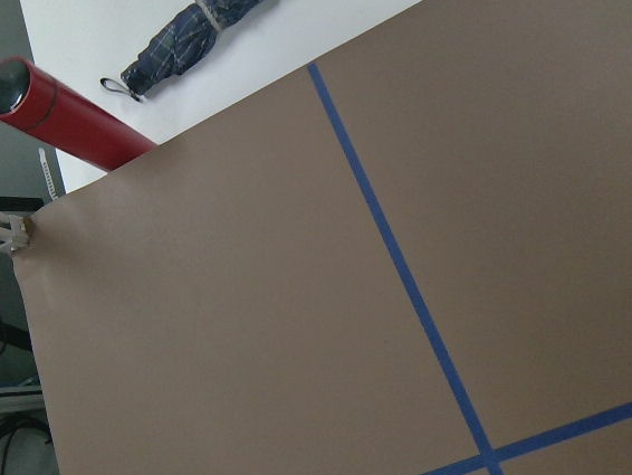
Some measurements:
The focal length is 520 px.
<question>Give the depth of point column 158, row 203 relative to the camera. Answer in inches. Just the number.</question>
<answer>21.5</answer>
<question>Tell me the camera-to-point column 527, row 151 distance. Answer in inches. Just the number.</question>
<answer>17.5</answer>
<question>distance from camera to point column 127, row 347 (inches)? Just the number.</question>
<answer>20.4</answer>
